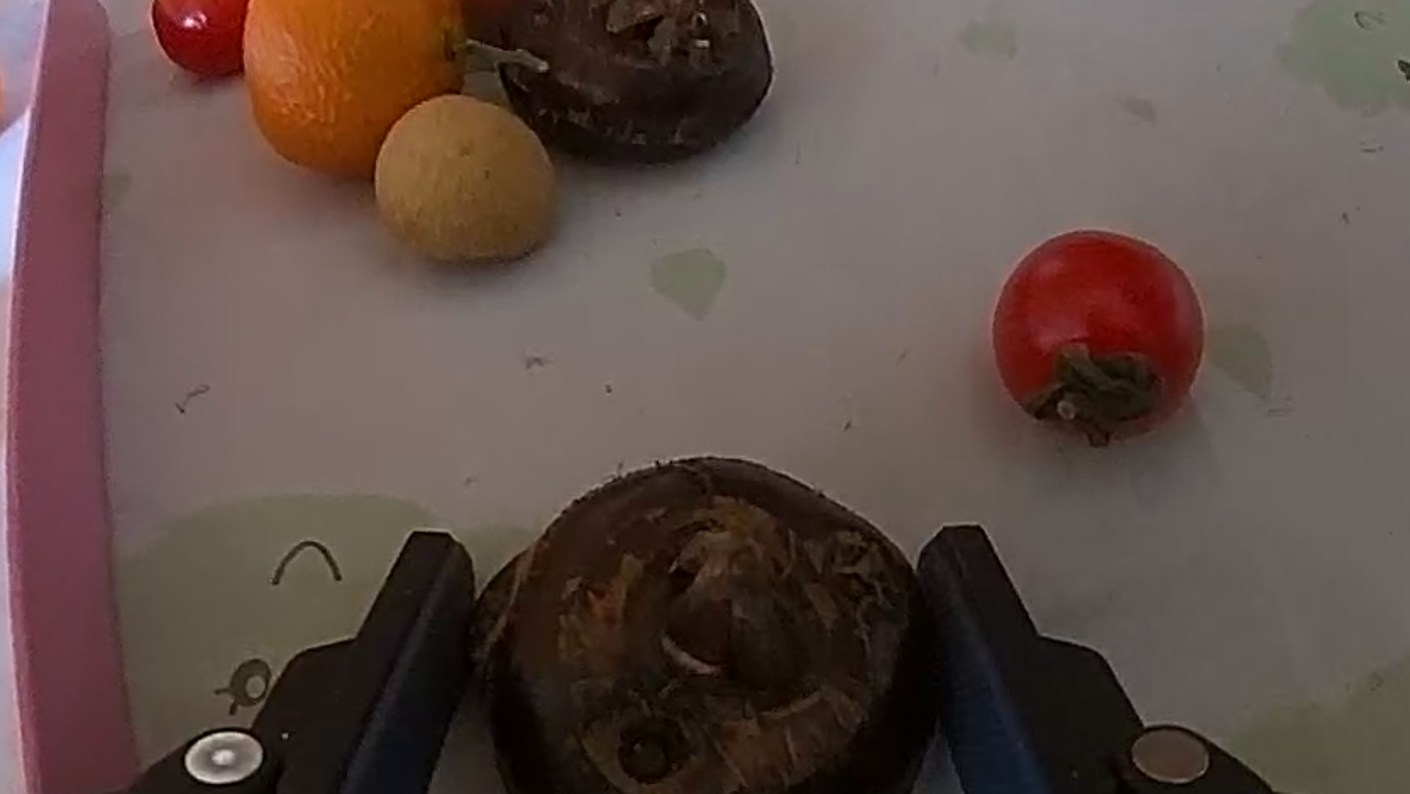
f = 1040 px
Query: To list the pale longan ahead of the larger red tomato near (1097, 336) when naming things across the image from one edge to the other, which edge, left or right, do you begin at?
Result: Left
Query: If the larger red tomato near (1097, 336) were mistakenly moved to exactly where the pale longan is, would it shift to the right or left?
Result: Left
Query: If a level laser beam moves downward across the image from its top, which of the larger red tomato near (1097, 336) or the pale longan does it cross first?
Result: The pale longan
